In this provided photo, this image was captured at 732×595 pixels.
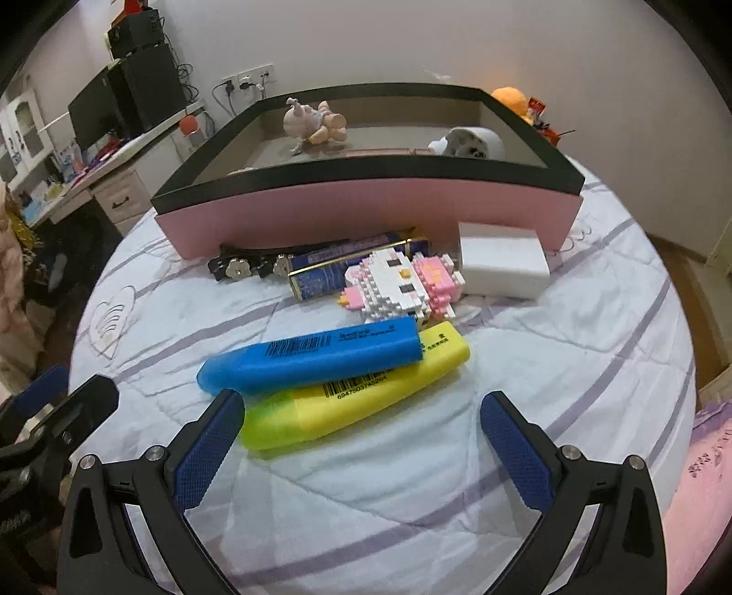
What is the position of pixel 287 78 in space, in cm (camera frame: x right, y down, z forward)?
(-29.2, -94.9, 81.2)

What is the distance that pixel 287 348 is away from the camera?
0.364 ft

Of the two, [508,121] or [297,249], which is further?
[508,121]

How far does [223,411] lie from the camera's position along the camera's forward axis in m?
0.091

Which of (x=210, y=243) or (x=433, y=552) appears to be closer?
(x=433, y=552)

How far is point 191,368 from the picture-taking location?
131 mm

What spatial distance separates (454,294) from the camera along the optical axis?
133mm

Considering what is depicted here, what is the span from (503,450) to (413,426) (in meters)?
0.038

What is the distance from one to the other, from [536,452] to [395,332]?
6.6 cm

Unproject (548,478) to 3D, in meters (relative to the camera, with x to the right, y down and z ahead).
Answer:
(0.052, 0.046, 0.056)

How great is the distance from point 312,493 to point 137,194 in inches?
43.06

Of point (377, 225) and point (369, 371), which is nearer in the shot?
point (369, 371)

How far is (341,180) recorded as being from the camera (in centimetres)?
13.7

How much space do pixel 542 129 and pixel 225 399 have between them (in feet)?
3.916

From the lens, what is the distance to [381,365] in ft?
0.335

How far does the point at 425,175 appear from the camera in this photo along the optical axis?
0.429ft

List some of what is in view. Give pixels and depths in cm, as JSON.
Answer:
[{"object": "white block", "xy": [503, 266], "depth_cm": 12.8}, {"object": "pig figurine", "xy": [311, 121], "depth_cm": 23.4}, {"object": "yellow highlighter", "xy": [357, 398], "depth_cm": 10.6}, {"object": "blue highlighter", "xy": [316, 357], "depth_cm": 10.3}, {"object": "black hair clip", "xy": [243, 266], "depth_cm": 16.0}, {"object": "orange plush", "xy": [513, 99], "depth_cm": 65.3}]

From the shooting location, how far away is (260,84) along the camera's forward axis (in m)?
0.817
